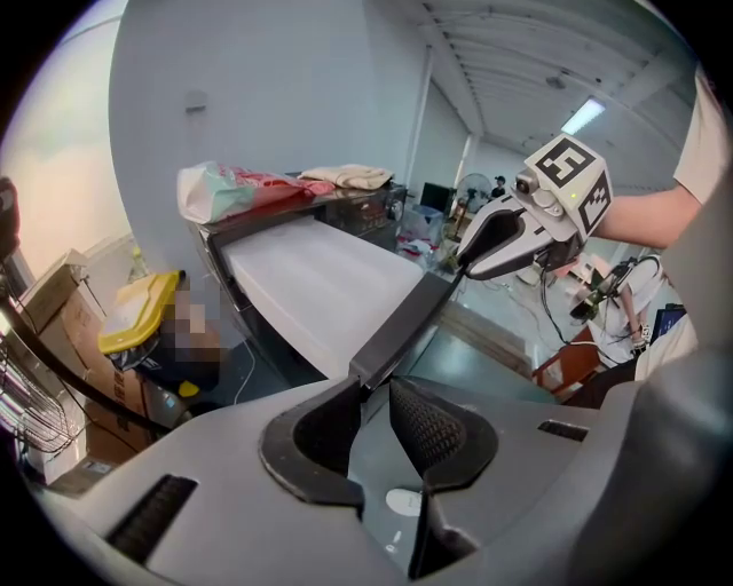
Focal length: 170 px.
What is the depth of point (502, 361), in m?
1.252
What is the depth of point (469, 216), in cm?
338.6
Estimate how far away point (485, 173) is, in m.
3.708
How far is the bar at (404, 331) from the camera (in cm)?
14.6
